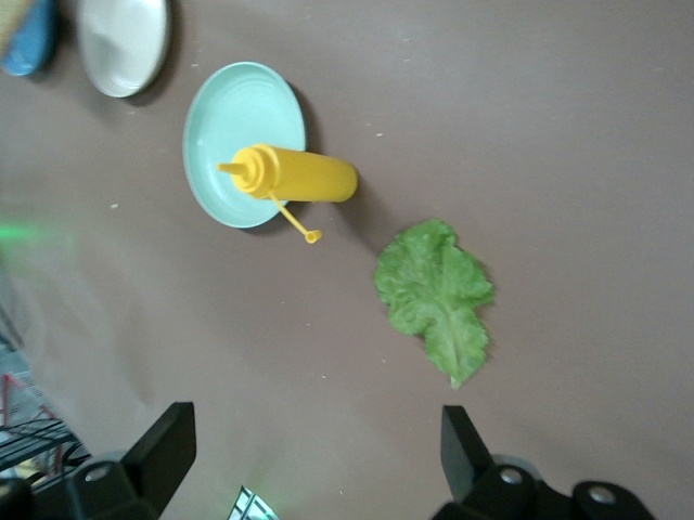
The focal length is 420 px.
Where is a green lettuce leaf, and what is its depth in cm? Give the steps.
Position in the image: (432, 284)
Opposite edges: (390, 245), (487, 342)
Apparent size = √((487 - 390)² + (342 - 245)²) = 137 px
True size ≈ 13.8 cm
Depth = focal length · true size / apparent size = 420 · 13.8 / 137 = 42.3 cm
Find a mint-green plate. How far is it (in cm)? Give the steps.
Position in the image: (244, 107)
Opposite edges: (210, 214), (272, 70)
Apparent size = √((272 - 210)² + (214 - 70)²) = 157 px
True size ≈ 19.8 cm
Depth = focal length · true size / apparent size = 420 · 19.8 / 157 = 53.0 cm
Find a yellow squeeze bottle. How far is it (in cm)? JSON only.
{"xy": [266, 172], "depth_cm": 34.3}
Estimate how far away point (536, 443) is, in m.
0.40
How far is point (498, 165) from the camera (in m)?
0.39
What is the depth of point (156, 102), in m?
0.62
